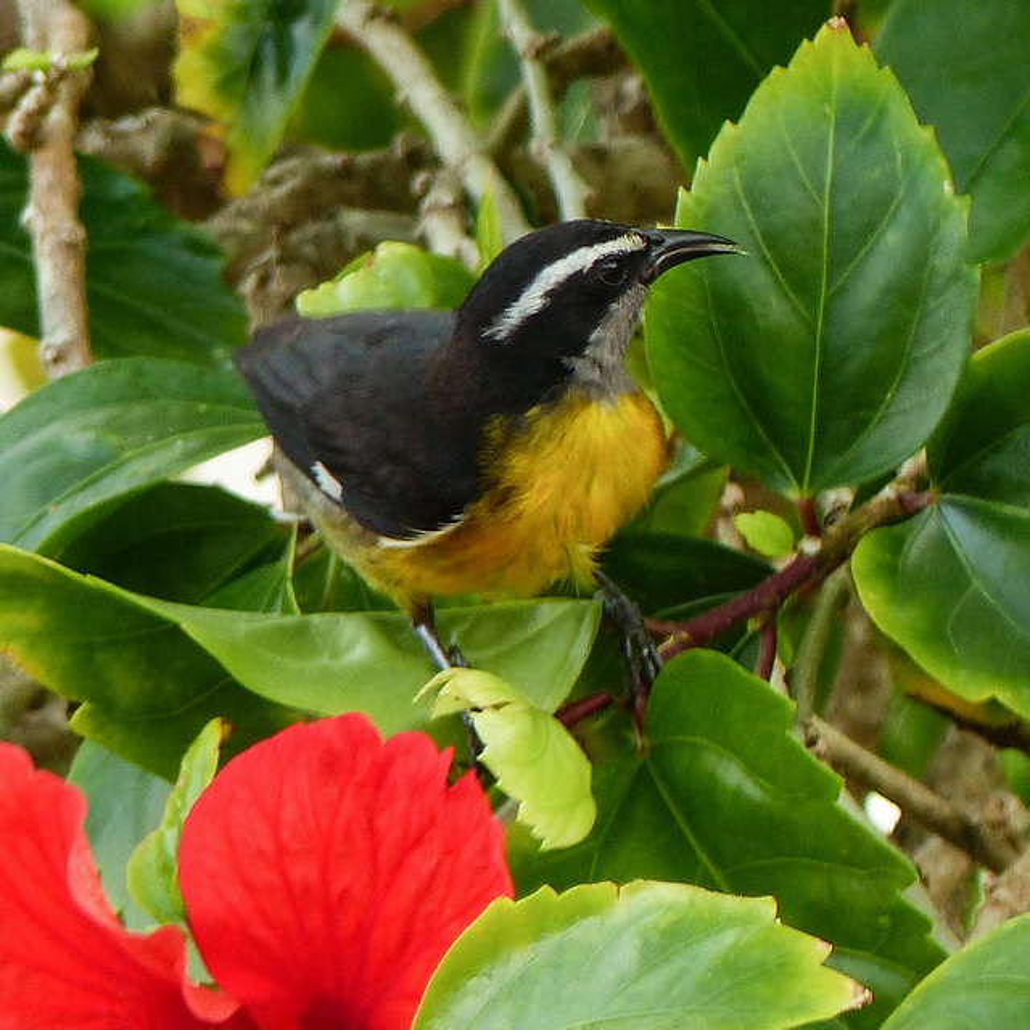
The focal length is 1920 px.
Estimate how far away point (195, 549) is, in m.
0.282
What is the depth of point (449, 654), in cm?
24.3
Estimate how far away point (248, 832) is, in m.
0.191
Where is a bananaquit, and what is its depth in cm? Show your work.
Location: (477, 417)
Opposite edges: (308, 514), (737, 248)
Apparent size = √((737 − 308)² + (514 − 248)²) = 505 px
True size ≈ 7.9 cm
Depth = focal length × true size ÷ apparent size = 1920 × 7.9 ÷ 505 = 30.0 cm
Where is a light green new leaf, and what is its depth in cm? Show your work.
Location: (816, 280)
Opposite edges: (787, 493), (848, 32)
Apparent size = √((848 − 787)² + (493 − 32)²) = 465 px
True size ≈ 5.8 cm
Depth = focal length × true size ÷ apparent size = 1920 × 5.8 ÷ 465 = 23.9 cm
